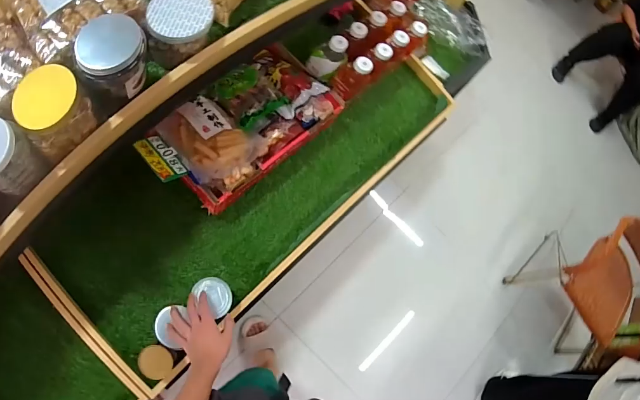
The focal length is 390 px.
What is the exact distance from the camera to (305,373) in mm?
1455

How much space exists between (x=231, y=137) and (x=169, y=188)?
0.20m

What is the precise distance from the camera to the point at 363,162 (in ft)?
3.58

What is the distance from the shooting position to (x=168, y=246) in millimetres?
861

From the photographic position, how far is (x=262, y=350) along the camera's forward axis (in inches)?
56.70

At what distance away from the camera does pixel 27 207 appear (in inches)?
16.84

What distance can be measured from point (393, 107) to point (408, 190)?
0.79 m

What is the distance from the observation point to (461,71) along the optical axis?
1387 millimetres

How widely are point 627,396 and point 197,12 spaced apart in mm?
1381

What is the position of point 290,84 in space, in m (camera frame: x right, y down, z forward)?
(-0.067, -0.278, 0.903)

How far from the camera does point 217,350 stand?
24.72 inches

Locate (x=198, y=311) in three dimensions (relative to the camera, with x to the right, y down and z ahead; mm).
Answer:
(-233, 207, 697)

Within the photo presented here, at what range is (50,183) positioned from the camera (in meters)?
0.44

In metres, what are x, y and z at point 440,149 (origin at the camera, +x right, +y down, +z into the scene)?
(0.634, -0.285, 2.002)

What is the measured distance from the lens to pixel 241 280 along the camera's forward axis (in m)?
0.89
